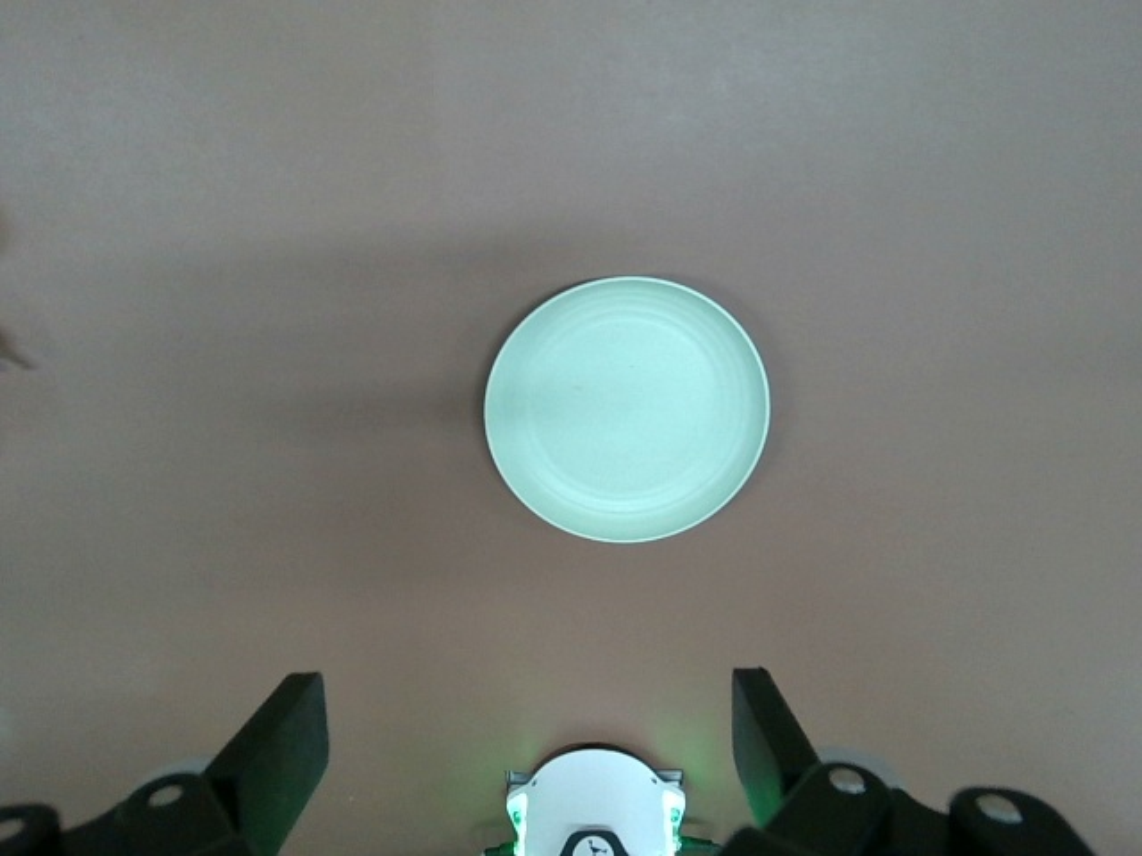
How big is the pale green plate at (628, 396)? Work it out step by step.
Physical size ≈ 22.5 cm
Edge pixels: (486, 409), (768, 409)
Size in the image = 768 - 486 = 282 px
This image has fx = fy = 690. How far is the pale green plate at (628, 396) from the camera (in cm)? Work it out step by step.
Depth = focal length × physical size / size in the image = 690 × 22.5 / 282 = 55.1 cm
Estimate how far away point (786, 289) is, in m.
0.531
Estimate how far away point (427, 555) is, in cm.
63.0
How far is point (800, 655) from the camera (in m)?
0.659
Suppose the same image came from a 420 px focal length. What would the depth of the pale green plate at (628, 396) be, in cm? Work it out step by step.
Depth = focal length × physical size / size in the image = 420 × 22.5 / 282 = 33.5 cm
